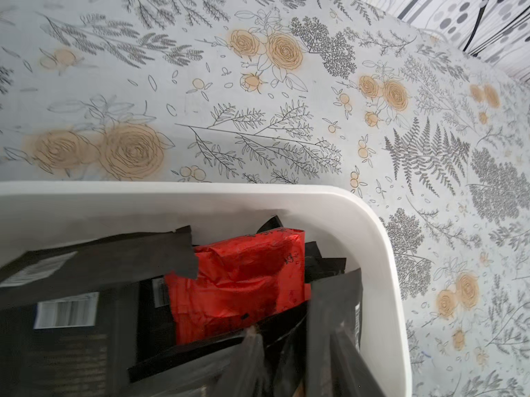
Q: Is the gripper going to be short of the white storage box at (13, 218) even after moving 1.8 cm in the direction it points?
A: yes
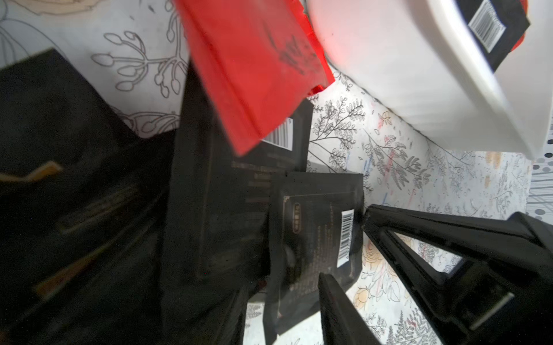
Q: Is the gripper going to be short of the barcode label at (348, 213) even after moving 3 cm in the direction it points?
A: yes
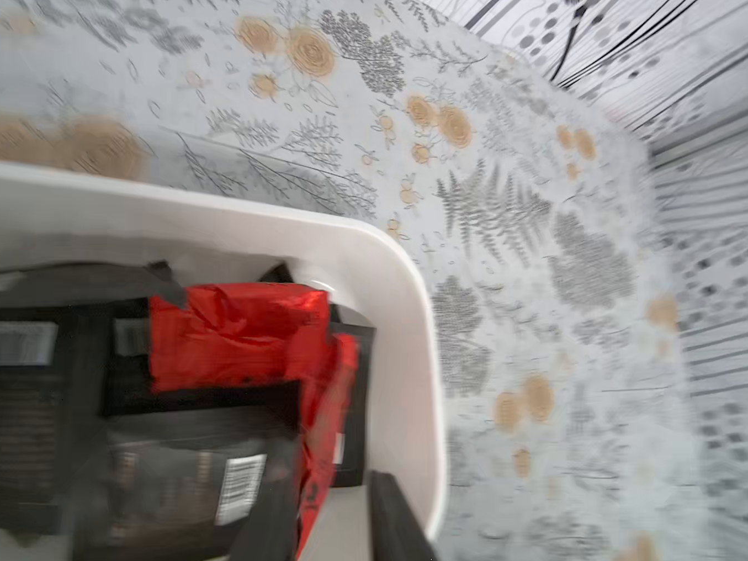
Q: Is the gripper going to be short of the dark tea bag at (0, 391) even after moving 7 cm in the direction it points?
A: no
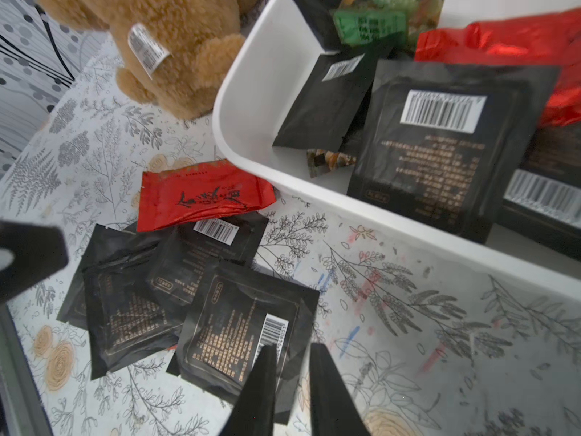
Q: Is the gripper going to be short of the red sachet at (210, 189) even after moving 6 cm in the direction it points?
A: yes
